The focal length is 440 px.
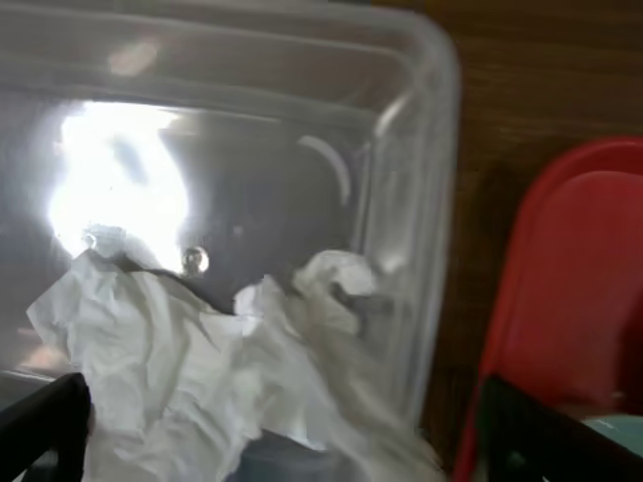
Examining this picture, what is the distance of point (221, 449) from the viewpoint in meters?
0.182

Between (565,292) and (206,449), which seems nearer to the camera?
(206,449)

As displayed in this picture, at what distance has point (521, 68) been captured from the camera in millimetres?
236

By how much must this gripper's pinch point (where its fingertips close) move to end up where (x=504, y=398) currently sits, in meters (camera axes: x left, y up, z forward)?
(-0.044, 0.004, -0.008)

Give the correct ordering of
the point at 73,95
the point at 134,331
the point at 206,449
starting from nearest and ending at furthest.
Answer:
the point at 206,449, the point at 134,331, the point at 73,95

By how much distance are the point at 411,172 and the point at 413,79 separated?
0.100 metres

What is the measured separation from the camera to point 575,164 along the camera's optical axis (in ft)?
0.728

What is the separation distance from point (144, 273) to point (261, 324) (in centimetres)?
7.0

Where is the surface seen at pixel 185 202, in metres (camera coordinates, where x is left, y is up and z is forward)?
(0.074, 0.021, 0.231)

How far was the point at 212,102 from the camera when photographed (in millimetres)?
229

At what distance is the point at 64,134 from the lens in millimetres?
231

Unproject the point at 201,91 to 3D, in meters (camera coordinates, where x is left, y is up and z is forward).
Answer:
(0.064, 0.080, 0.227)

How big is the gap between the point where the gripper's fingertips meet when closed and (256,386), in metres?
0.098

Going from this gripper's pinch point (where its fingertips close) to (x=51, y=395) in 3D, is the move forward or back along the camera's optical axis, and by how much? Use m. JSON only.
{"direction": "back", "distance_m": 0.018}

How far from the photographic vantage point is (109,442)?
18.5cm

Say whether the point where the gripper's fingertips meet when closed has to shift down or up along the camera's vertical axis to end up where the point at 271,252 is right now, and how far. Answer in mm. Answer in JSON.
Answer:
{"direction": "up", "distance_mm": 28}

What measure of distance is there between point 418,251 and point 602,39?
144 millimetres

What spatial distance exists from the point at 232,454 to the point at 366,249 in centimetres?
11.6

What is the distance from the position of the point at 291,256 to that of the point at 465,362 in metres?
0.108

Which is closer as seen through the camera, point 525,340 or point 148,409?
point 148,409

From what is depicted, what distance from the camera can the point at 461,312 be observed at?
23.6 centimetres

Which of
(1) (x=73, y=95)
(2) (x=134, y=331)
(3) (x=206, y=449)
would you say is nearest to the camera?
(3) (x=206, y=449)

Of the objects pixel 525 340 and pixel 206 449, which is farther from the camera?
pixel 525 340

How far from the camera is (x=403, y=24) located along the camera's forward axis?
13.1 cm

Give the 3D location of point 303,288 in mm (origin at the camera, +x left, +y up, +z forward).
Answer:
(10, -24, 219)

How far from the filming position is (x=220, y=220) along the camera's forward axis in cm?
23.1
